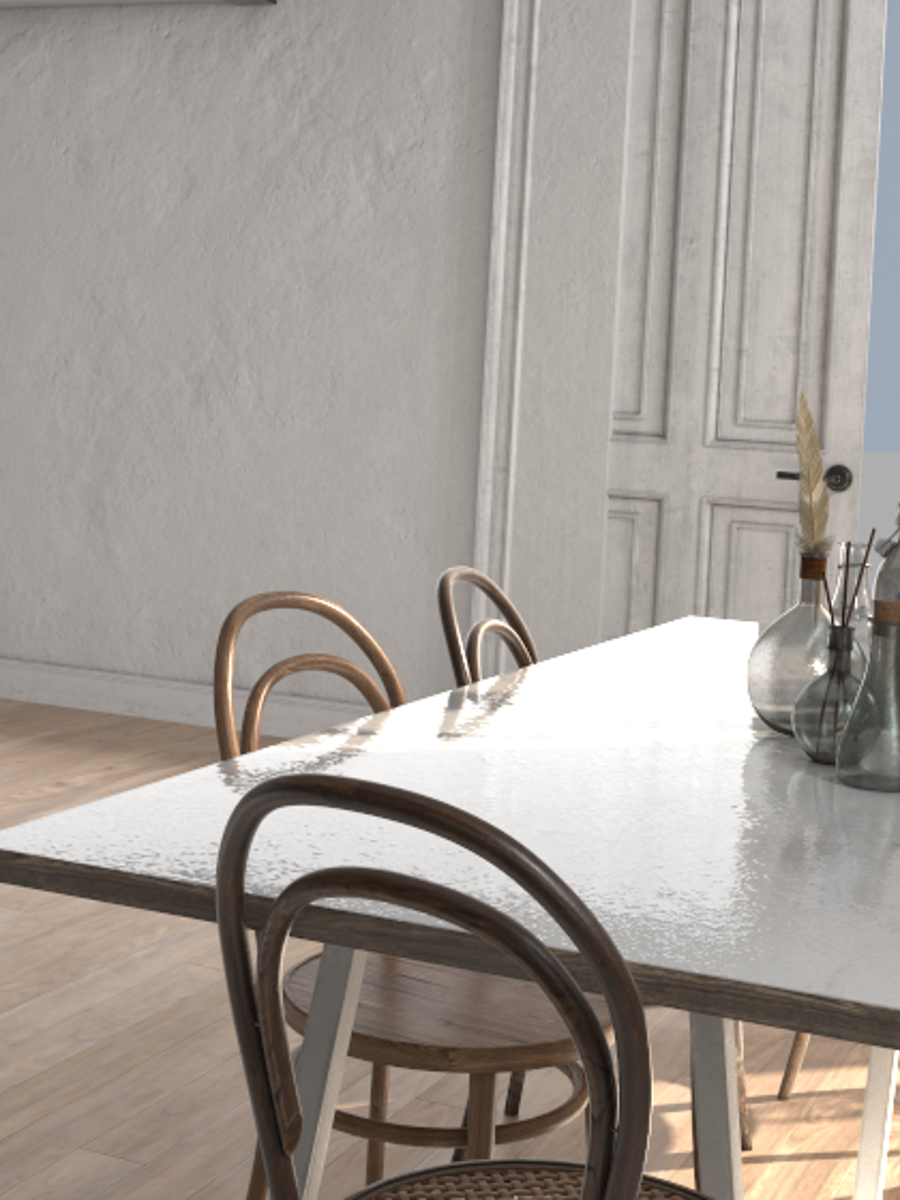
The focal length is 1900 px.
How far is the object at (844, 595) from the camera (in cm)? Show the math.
Edge pixels: (873, 531), (810, 758)
True size ≈ 28.5 cm
Size in pixels = √((873 - 810)² + (758 - 531)²) = 236 px
Distance = focal length × true size / size in pixels = 1900 × 28.5 / 236 = 229.4 cm
